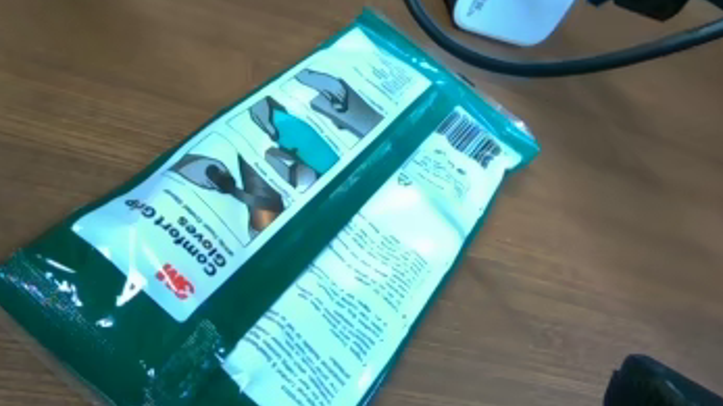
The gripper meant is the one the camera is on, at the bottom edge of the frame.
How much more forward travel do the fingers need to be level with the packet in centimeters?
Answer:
approx. 14.6 cm
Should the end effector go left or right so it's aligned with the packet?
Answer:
left
